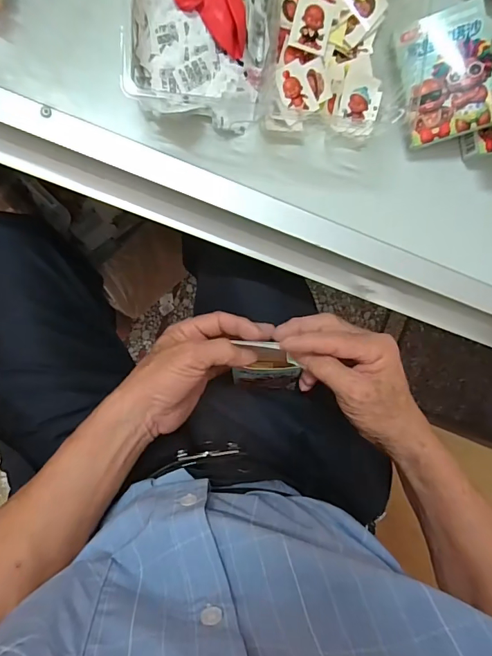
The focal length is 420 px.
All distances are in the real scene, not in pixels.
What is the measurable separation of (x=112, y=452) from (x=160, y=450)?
3.57 inches

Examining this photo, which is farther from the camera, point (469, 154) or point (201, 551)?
point (469, 154)

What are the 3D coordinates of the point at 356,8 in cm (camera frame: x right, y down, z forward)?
(8.6, -25.4, 34.6)

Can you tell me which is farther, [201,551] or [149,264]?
[149,264]

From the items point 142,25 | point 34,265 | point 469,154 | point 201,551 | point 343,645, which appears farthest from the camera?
point 34,265

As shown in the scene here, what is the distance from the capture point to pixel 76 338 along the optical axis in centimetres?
48.0

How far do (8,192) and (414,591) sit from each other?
2.397 feet

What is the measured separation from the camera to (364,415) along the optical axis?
348mm

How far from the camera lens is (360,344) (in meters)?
0.349

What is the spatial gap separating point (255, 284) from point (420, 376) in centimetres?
86.8

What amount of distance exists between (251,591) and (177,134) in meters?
0.331

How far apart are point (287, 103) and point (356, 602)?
34.8 cm

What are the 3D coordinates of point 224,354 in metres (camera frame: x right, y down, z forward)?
(-0.019, 0.023, 0.357)

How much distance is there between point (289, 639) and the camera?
8.15 inches

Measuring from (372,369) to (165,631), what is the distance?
0.790ft

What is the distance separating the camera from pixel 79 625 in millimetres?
201

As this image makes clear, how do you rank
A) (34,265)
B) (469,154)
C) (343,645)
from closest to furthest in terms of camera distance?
(343,645)
(469,154)
(34,265)

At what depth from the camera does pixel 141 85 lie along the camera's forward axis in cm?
31.2

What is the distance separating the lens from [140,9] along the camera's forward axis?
0.938 feet

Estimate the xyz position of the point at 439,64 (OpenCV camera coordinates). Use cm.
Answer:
(15.2, -20.7, 34.6)

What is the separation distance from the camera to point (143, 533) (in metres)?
0.267

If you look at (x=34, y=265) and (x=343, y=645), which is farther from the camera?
(x=34, y=265)

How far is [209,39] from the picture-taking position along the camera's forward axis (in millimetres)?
311
